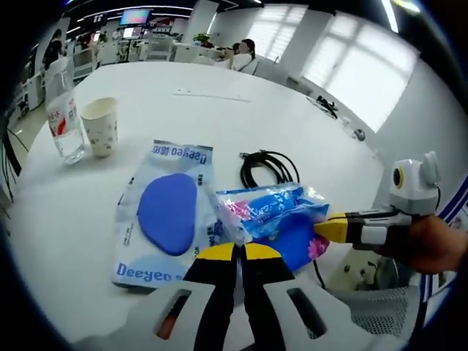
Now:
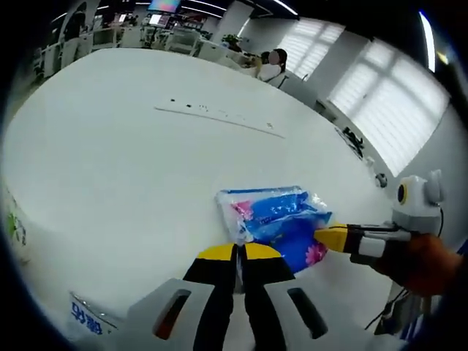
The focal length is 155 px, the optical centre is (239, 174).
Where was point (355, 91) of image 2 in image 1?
[324, 63]
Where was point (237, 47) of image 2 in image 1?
[209, 44]
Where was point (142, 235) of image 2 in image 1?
[184, 129]
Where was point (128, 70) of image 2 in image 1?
[140, 78]
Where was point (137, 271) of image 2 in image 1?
[183, 139]
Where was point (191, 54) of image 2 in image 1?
[168, 59]
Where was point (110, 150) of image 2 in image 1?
[159, 109]
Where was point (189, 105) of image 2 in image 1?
[189, 91]
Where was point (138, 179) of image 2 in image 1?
[178, 116]
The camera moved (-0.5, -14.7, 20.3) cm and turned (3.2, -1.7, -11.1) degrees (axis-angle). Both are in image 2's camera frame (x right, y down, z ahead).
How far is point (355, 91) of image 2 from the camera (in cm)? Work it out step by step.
Match in image 1: (324, 63)
Lens distortion: too large to triangulate
Depth by eye ≈ 171.8 cm
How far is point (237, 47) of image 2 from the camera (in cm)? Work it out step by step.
Match in image 1: (209, 44)
Lens distortion: too large to triangulate
Depth by eye ≈ 246.3 cm
